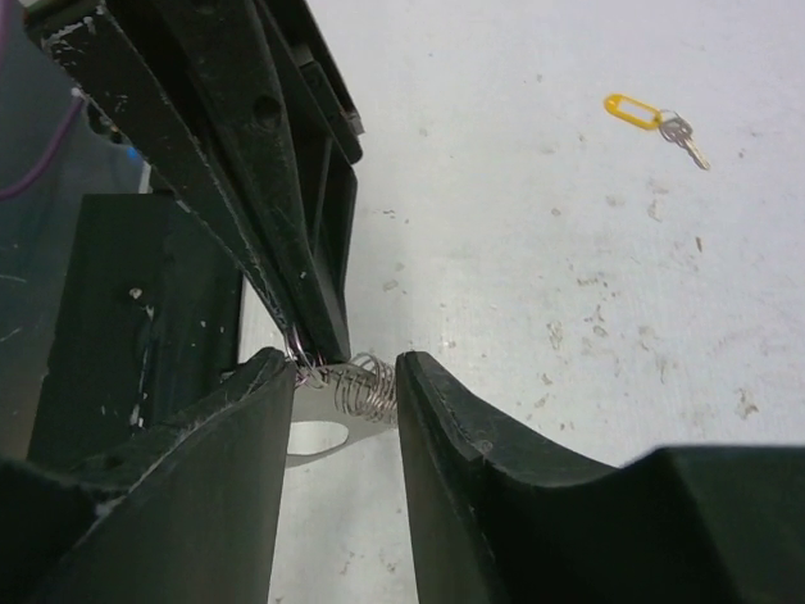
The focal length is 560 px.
(1) Would telling the robot to swing its gripper rightward in the camera frame send it toward it or away from it, with respect to the silver key @ column 676, row 130?
Solution: toward it
(2) If I nudge the yellow tag @ column 623, row 107 horizontally to decrease its separation from the gripper, does it move right or left?
Solution: left
(3) If the image were rotated 180 degrees, which side would the silver key @ column 676, row 130 be on, left or right?
Solution: left
(4) Which way, right or left, should the yellow tag @ column 623, row 107 be pushed, as seen from the camera, to bring it to the middle of the picture?
Solution: left
